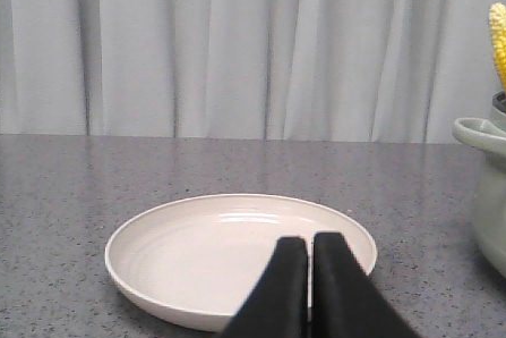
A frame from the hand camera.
<question>How far ahead of your fingertips is the cream plate, counting only the way the gripper faces?</question>
<answer>Roughly 0.272m.</answer>
<question>Which way to the cream plate from the tool tip, left or right?</question>
<answer>The cream plate? left.</answer>
